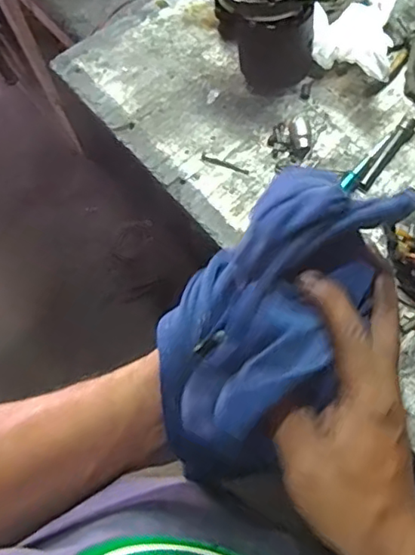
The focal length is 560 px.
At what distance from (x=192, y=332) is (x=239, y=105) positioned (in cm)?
51.6

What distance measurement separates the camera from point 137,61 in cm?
84.8

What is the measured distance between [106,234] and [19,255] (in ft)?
0.808

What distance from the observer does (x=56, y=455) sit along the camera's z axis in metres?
0.404

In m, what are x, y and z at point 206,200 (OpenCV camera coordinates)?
(0.001, -0.105, 0.745)

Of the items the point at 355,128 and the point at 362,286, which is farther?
the point at 355,128

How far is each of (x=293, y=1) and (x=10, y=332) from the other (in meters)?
1.271

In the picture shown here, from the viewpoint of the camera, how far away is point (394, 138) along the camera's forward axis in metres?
0.733

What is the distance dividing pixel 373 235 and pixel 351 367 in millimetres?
412

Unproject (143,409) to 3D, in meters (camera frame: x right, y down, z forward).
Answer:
(-0.038, 0.082, 0.403)

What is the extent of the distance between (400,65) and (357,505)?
0.665 m

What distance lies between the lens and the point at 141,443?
41.1cm

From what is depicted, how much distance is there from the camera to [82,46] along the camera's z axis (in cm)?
87.9

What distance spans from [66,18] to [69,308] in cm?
88.6

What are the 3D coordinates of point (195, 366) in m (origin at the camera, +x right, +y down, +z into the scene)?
(-0.004, 0.050, 0.358)

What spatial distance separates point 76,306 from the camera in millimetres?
1657

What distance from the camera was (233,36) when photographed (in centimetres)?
79.1

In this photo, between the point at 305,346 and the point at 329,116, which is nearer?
the point at 305,346

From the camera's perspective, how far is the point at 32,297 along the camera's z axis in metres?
1.678

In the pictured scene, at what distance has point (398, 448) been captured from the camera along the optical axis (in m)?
0.330
